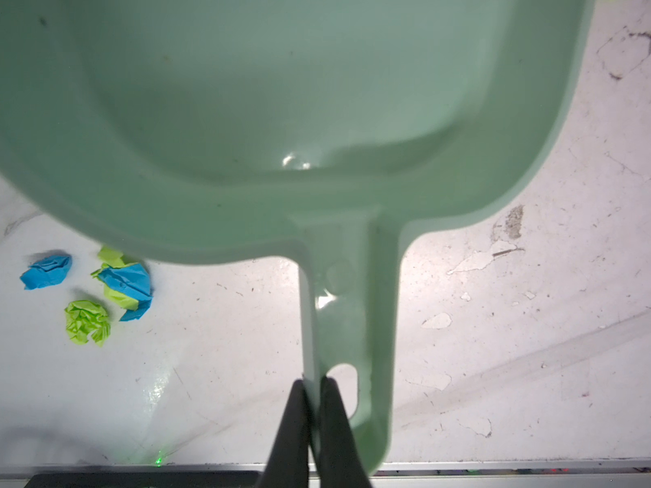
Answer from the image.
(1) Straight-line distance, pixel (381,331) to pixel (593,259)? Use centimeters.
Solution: 16.6 centimeters
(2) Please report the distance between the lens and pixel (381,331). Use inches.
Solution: 3.3 inches
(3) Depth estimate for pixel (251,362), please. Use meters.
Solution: 0.188 meters
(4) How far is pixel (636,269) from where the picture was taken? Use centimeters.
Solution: 17.2 centimeters
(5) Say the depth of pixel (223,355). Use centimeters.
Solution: 18.5 centimeters
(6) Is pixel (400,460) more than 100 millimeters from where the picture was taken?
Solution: Yes
